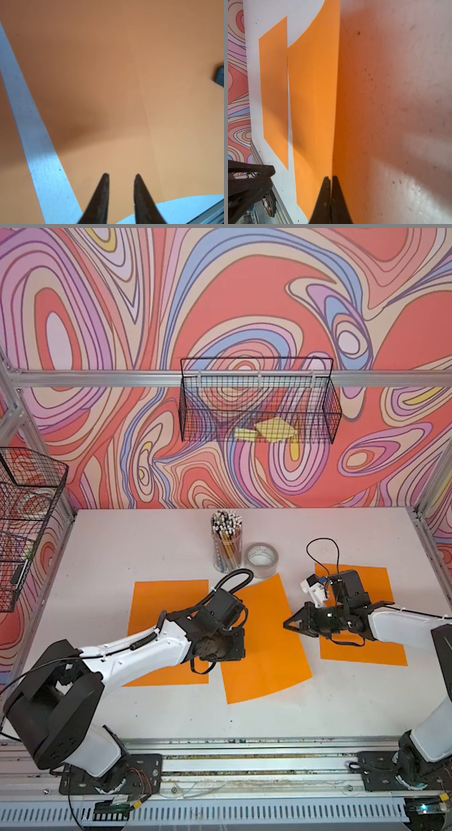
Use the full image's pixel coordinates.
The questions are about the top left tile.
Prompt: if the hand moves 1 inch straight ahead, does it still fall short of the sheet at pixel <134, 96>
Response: Yes.

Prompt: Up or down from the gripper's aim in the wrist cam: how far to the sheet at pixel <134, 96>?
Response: Up by 1.5 inches.

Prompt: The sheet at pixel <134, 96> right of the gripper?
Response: Yes.

